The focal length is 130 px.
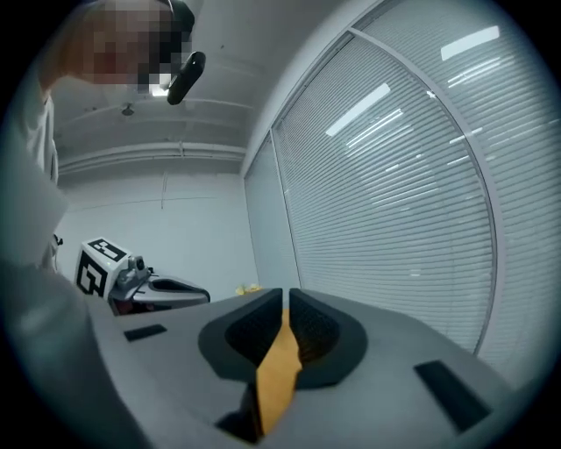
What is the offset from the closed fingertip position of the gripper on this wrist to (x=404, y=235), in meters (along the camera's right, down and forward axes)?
(0.467, -0.003, 0.286)

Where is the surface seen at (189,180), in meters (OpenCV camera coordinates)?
(-1.495, -0.682, 1.840)

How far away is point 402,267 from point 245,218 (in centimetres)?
196.9

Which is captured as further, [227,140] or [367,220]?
[227,140]

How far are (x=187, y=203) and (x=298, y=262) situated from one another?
1844 millimetres

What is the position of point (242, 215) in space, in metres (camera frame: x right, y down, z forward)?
(-0.628, -0.111, 2.039)

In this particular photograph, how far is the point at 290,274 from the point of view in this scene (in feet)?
3.570

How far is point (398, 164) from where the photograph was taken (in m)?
0.385

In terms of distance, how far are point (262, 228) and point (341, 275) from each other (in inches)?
41.52

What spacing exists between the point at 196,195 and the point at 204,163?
63.8 cm

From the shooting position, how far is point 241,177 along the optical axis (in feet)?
7.168

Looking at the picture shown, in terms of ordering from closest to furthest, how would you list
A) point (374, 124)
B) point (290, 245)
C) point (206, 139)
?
point (374, 124), point (290, 245), point (206, 139)

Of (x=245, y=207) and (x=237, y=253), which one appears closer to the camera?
(x=237, y=253)

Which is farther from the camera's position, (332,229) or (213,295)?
(213,295)

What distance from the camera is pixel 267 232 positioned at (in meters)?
1.409

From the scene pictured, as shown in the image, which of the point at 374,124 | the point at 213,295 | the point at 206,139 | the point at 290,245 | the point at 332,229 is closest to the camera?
the point at 374,124

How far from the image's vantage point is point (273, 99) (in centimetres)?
108.2

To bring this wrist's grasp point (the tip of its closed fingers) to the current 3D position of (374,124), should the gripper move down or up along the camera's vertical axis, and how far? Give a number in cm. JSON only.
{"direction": "up", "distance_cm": 47.6}

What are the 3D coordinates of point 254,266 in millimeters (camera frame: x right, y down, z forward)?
(-414, 661, 1917)

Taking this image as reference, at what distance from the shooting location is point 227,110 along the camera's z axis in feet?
5.741

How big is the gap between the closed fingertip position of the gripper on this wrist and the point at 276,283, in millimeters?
1354

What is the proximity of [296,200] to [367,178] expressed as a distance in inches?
20.75

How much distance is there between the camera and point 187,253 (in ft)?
5.226

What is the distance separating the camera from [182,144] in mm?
1422

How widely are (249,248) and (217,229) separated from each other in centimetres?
55.3

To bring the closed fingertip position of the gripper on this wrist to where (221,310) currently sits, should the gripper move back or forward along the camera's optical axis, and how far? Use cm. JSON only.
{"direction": "back", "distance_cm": 4.7}

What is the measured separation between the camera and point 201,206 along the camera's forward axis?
1.828 m
